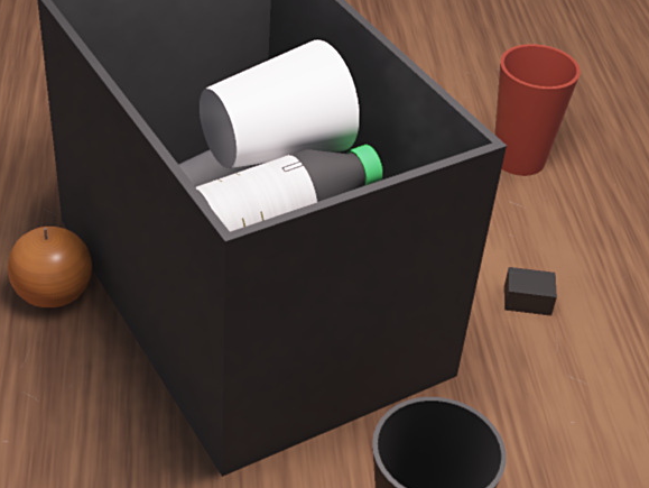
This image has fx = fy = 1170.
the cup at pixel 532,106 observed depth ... 101.4 centimetres.
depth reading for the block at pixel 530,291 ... 93.2 centimetres.
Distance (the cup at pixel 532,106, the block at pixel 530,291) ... 17.7 centimetres.
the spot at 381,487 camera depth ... 71.5 centimetres.
